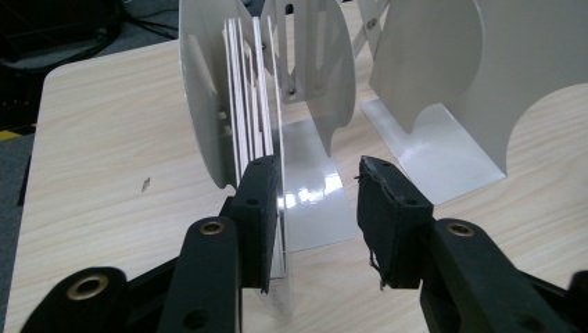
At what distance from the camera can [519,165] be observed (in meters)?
0.289

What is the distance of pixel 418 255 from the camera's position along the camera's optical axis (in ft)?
0.257

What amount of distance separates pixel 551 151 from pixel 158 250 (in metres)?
0.383

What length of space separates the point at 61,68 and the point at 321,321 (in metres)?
0.428

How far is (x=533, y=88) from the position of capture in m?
0.235

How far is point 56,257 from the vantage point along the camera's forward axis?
9.91 inches

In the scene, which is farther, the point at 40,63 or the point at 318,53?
the point at 40,63

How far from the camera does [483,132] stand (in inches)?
11.50

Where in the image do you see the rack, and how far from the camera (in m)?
[430, 83], 0.237 m

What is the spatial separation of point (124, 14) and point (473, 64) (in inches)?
68.00

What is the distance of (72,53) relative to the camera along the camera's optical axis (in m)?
1.372

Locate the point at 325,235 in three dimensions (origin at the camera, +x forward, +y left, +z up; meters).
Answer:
(0.256, -0.026, -0.058)

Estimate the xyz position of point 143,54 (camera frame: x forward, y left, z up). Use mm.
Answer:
(392, 198, 147)

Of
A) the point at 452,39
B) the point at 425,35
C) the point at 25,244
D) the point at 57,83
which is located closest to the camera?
the point at 452,39

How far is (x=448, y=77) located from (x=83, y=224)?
32.6cm

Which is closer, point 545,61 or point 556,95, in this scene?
point 545,61

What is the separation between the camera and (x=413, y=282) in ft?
0.265

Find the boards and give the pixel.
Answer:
(247, 89)

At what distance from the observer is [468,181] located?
281 millimetres
